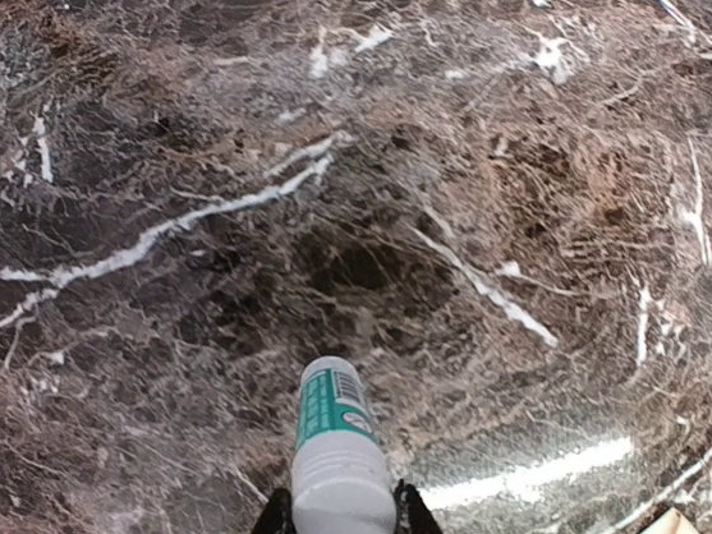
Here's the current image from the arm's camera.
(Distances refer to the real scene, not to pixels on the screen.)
**Question:** I want to know how far the spot at (226, 101) is from the spot at (564, 54). Use a full sentence.
**Answer:** The 3D distance between the spot at (226, 101) and the spot at (564, 54) comes to 17.0 centimetres.

**Question:** Tell me the distance from the viewpoint to the spot at (219, 74). Use a full sentence.
**Answer:** The spot at (219, 74) lies at roughly 18.5 centimetres from the camera.

**Question:** Could you estimate how far the spot at (529, 491) is from the camera? Use a full sentence.
**Answer:** Looking through the camera, the spot at (529, 491) is about 18.5 centimetres away.

**Question:** What's the depth to the spot at (226, 101)? Use a full sentence.
**Answer:** The spot at (226, 101) has a depth from the camera of 18.5 centimetres.

**Question:** need distance the spot at (529, 491) to the spot at (422, 353)
Use a full sentence.
**Answer:** Going straight from the spot at (529, 491) to the spot at (422, 353) covers 9.3 centimetres.

**Question:** How far into the scene is the spot at (285, 175), counting from the camera? Use a full sentence.
**Answer:** From the lens, the spot at (285, 175) is about 18.5 centimetres away.

**Question:** What distance is there between the spot at (285, 175) and the spot at (128, 205)? Use a full sentence.
**Answer:** The actual distance between the spot at (285, 175) and the spot at (128, 205) is close to 7.5 centimetres.

**Question:** what depth is the spot at (564, 54) at
Use a full sentence.
**Answer:** The spot at (564, 54) is at a depth of 19.1 centimetres.

